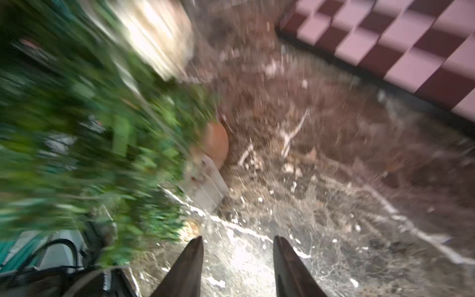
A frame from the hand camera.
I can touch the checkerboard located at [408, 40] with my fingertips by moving 7.4 inches right, 4.3 inches up and 6.0 inches forward.
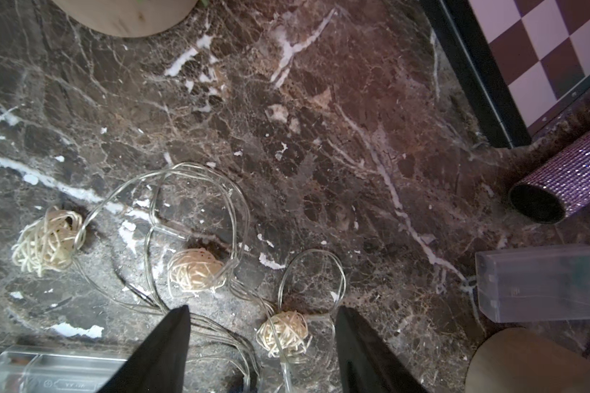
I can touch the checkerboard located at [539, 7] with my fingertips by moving 7.7 inches right, 4.6 inches up and 5.7 inches forward.
